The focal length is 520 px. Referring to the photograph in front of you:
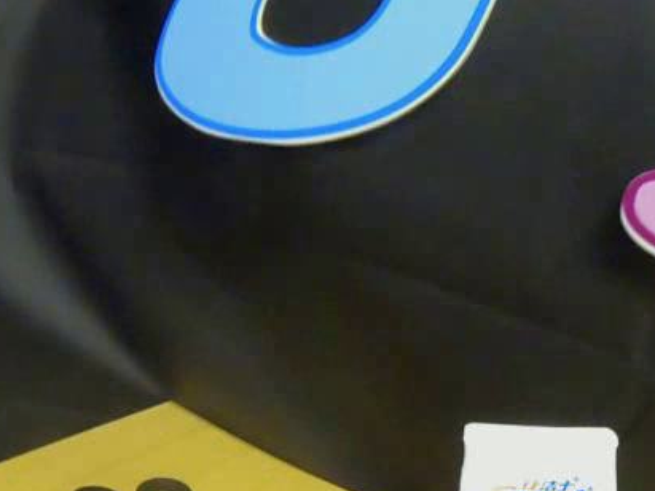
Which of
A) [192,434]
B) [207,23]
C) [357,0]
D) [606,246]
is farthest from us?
[192,434]

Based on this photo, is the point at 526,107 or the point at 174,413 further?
the point at 174,413

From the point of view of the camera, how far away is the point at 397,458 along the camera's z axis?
369 mm

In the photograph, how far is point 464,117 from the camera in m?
0.29

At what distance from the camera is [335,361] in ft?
1.24

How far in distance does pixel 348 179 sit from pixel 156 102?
23.6 centimetres

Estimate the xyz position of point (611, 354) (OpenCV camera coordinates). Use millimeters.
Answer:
(163, 70, 255)

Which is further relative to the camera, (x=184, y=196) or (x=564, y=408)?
(x=184, y=196)

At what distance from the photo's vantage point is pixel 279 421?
1.442 ft

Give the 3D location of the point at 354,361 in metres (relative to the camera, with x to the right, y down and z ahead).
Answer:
(0.018, 0.095, 0.368)

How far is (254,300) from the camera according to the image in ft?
1.37

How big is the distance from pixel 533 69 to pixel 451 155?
76 millimetres

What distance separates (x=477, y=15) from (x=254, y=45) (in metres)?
0.17

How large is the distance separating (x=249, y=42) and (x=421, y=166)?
0.617 feet

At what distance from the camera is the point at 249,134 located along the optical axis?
0.38 m

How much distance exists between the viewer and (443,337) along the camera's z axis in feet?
1.05

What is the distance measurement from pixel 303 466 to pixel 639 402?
1.056 feet

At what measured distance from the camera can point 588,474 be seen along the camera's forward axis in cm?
11.4

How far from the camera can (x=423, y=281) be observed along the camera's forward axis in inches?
12.65

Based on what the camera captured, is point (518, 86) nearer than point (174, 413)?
Yes

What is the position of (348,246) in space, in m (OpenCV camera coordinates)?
(0.014, 0.001, 0.351)

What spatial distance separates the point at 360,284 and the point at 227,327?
0.15 meters

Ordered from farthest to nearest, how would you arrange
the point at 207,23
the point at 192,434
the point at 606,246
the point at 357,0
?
1. the point at 192,434
2. the point at 207,23
3. the point at 357,0
4. the point at 606,246
